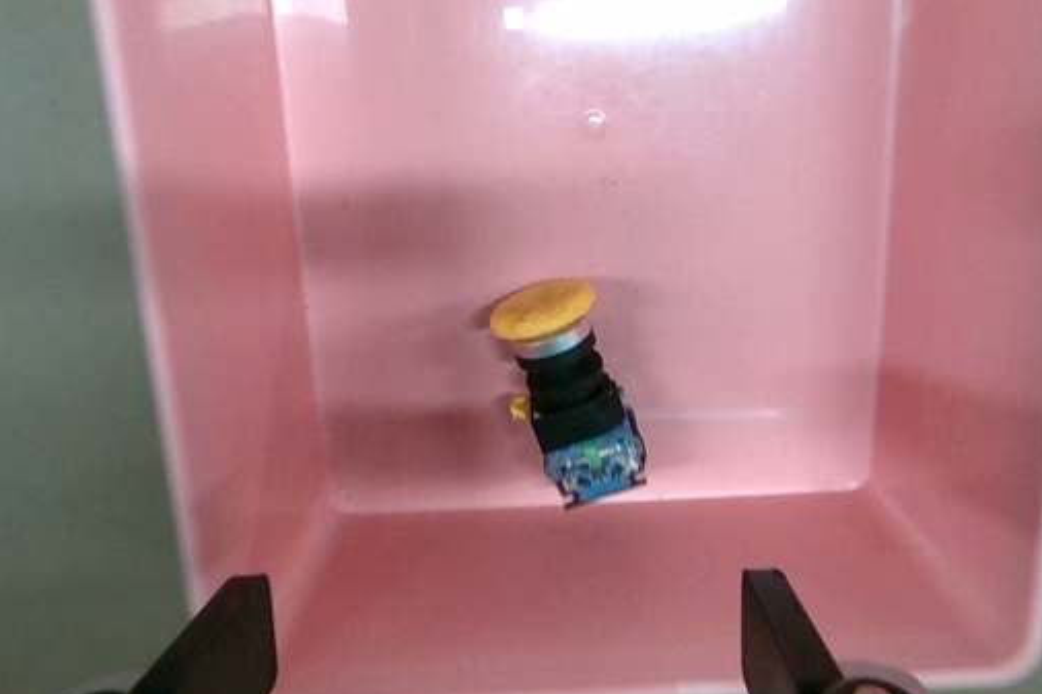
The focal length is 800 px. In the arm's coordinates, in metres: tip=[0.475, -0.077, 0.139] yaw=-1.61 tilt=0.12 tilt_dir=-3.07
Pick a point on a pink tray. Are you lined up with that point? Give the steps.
Pink tray: at (750, 64)
Where the gripper would land: (522, 384)
Offset right in the image ~ 0.083 m
Offset up in the image ~ 0.110 m
Image right, in the arm's axes = (cos(yaw), sin(yaw)) = (cos(-1.61), sin(-1.61)) = (-0.039, -0.999)
Image up, in the arm's axes = (-sin(yaw), cos(yaw)) = (0.999, -0.039)
Move = offset right * image right + offset up * image up = 0.083 * (-0.039, -0.999) + 0.110 * (0.999, -0.039) = (0.107, -0.087) m
New position = tip + move = (0.475, -0.077) + (0.107, -0.087) = (0.582, -0.164) m
Length of the move = sqrt(0.107**2 + (-0.087)**2) = 0.138 m
Lined up (within 0.02 m)? 0.138 >= 0.02, so no
